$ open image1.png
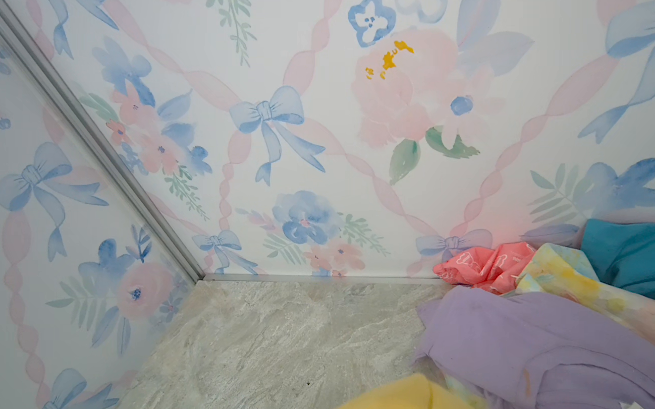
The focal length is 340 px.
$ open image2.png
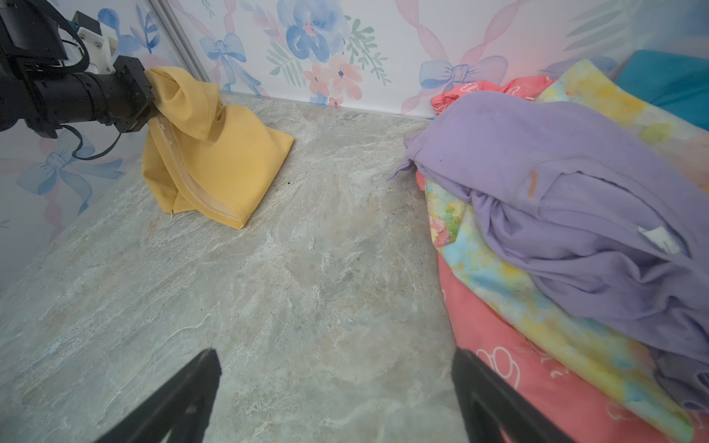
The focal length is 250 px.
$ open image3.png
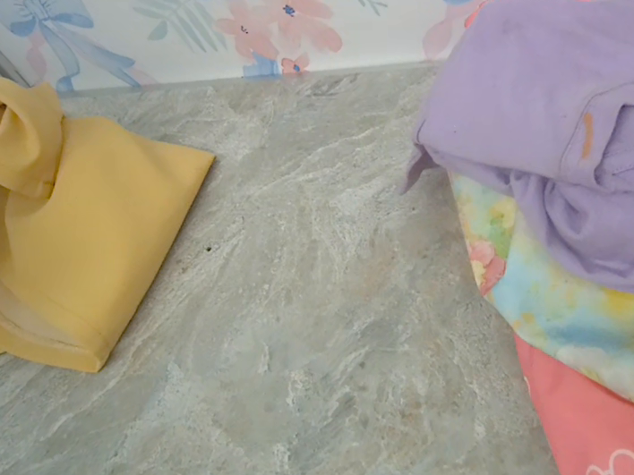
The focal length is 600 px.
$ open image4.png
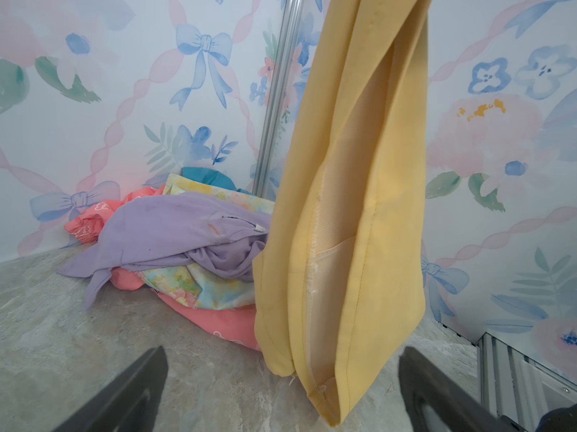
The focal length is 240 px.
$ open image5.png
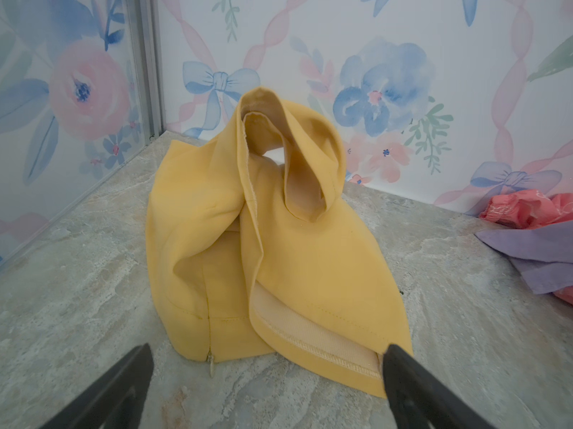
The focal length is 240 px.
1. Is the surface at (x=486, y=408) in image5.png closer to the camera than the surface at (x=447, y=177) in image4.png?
Yes
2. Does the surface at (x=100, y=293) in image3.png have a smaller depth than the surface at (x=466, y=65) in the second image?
No
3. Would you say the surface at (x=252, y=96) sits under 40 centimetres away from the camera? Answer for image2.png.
No
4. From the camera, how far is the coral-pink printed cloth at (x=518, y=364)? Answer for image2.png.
24.1 centimetres
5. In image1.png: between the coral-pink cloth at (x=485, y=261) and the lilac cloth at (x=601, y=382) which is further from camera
The coral-pink cloth
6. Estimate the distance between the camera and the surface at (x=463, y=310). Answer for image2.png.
28.7 centimetres
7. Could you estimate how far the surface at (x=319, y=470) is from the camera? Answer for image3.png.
40.4 centimetres
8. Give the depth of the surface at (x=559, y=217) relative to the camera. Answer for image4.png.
45.4 centimetres
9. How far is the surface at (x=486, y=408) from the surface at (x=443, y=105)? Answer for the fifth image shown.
39.6 centimetres
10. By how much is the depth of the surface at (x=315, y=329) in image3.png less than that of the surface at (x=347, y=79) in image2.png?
7.7 centimetres
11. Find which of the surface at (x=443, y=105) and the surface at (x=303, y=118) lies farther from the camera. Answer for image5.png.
The surface at (x=443, y=105)
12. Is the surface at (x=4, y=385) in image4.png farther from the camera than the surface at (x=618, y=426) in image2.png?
Yes
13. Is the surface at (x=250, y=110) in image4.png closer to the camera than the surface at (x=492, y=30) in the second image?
No
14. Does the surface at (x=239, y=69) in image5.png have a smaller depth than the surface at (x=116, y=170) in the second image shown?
Yes
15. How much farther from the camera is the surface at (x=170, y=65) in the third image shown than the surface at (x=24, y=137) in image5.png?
55.9 centimetres
